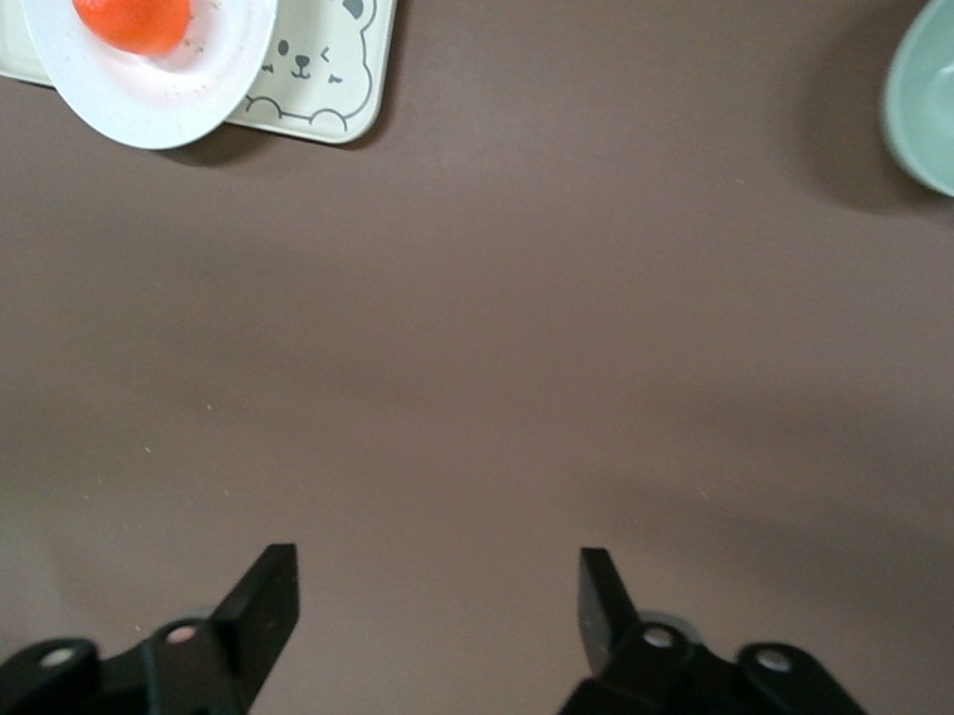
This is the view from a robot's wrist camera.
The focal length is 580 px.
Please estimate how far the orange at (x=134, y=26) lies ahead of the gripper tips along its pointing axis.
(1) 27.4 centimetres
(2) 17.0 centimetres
1
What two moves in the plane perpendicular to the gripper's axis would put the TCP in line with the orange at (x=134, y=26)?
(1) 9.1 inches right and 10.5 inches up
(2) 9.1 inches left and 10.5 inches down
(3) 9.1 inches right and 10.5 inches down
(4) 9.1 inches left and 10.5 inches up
4
